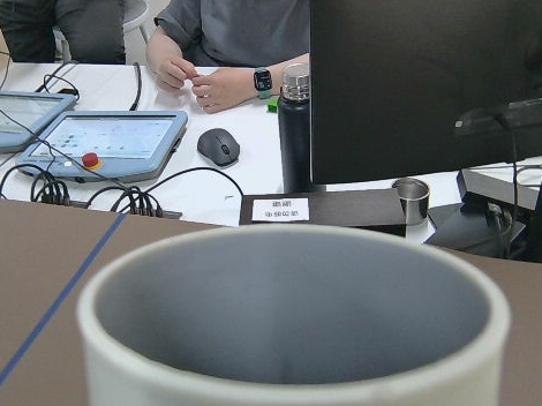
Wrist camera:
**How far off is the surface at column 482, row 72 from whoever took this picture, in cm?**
60.9 centimetres

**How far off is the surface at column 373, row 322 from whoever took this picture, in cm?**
13.9 centimetres

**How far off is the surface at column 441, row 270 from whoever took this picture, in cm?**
12.3 centimetres

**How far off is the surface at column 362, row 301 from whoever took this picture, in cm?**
14.0 centimetres

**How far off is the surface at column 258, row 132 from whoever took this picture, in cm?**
107.0 centimetres

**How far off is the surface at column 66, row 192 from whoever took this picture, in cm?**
86.7 centimetres

